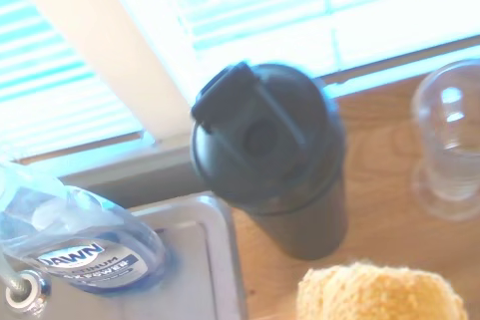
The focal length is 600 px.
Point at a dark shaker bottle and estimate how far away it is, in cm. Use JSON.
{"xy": [274, 154], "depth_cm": 34.3}
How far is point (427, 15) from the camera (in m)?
0.64
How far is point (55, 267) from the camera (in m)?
0.48
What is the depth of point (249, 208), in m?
0.38
